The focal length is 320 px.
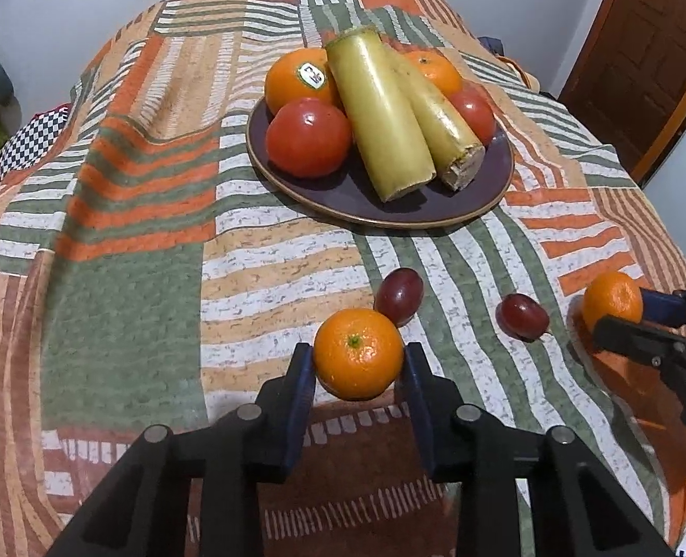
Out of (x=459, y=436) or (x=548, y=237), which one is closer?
(x=459, y=436)

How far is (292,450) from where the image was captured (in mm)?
73

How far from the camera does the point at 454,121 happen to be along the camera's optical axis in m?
0.165

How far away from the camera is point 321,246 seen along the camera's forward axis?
16.3 centimetres

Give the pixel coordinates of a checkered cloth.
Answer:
[30,139]

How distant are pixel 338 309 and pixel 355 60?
138 millimetres

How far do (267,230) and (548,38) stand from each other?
7.106ft

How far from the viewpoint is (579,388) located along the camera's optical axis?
0.406 ft

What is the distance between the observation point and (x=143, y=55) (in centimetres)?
21.9

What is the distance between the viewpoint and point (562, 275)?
0.158m

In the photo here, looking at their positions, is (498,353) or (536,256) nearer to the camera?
(498,353)

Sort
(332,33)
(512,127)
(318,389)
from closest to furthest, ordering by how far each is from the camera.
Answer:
(318,389)
(512,127)
(332,33)

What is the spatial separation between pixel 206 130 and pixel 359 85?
13.2cm

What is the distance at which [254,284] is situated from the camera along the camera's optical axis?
0.152 metres

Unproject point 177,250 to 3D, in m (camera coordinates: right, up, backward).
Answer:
(-0.093, 0.015, -0.161)

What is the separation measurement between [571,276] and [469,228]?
7.2 centimetres

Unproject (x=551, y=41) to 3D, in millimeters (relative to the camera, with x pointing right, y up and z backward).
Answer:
(1254, 1460, -1229)

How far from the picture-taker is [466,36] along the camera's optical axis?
1.356 ft
